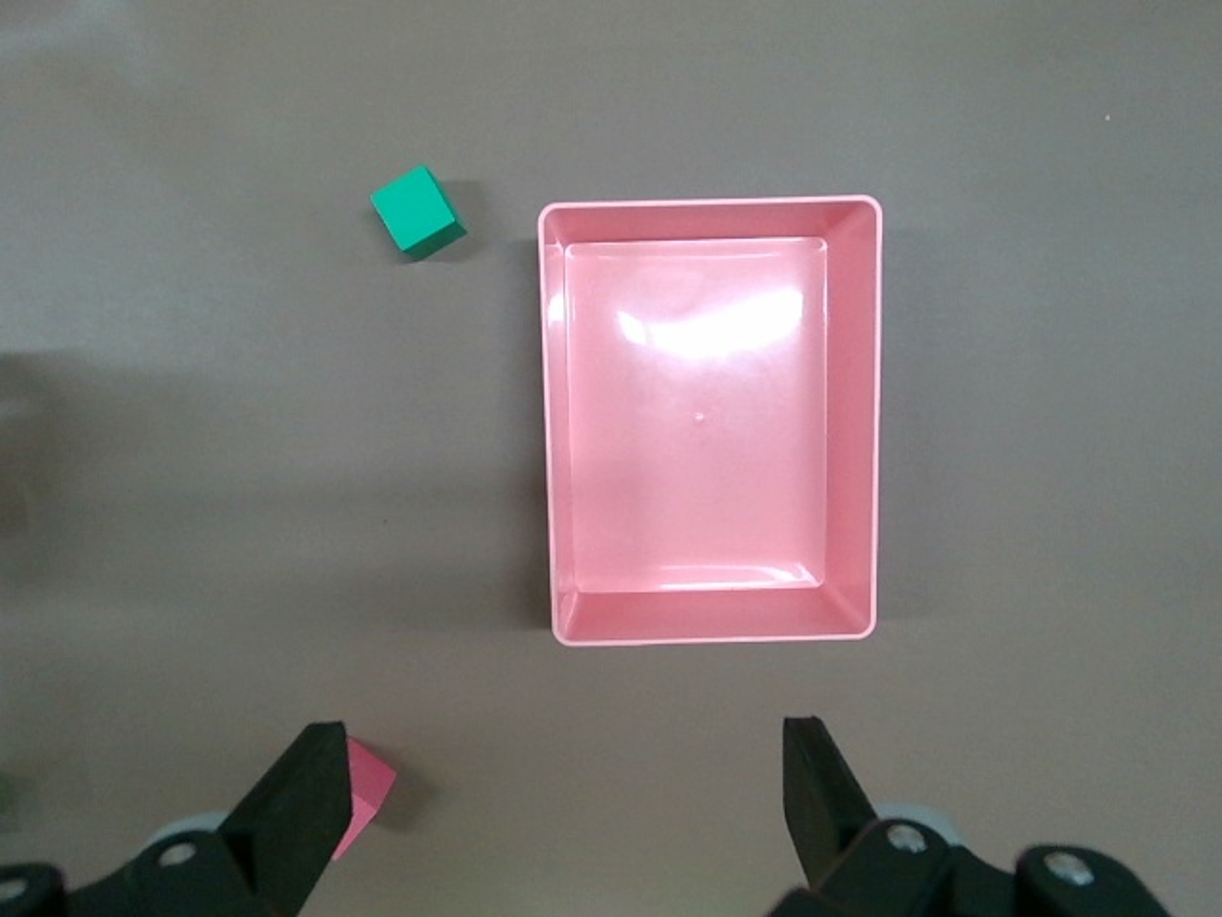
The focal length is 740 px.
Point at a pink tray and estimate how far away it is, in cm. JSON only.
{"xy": [711, 325], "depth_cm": 61.7}
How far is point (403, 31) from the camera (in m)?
0.592
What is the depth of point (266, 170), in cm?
60.7
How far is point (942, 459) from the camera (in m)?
0.629
